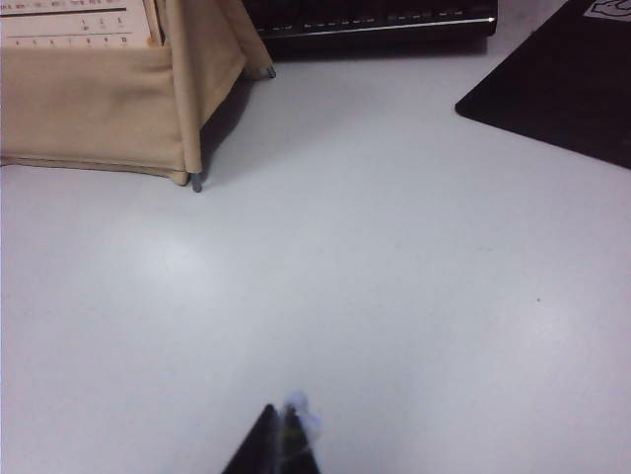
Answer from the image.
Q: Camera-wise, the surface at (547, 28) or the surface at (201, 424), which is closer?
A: The surface at (201, 424).
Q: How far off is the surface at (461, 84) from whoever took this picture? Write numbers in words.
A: Twelve inches.
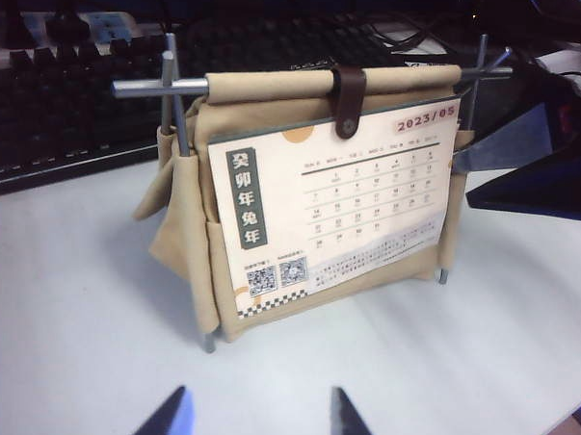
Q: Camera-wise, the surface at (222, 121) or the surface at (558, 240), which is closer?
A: The surface at (222, 121).
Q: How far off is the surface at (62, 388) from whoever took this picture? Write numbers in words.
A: Ten inches.
